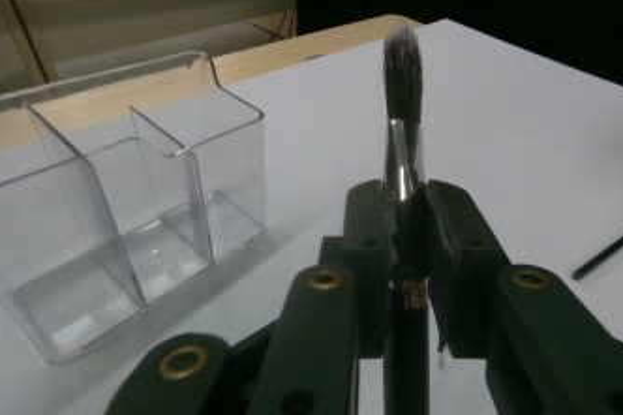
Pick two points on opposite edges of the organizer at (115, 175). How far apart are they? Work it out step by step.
True size ≈ 11.8 cm
Edge pixels: (90, 77), (144, 311)
Apparent size = √((144 - 90)² + (311 - 77)²) = 240 px
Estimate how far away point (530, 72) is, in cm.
52.8
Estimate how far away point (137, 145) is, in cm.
16.1
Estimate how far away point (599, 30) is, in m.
0.919
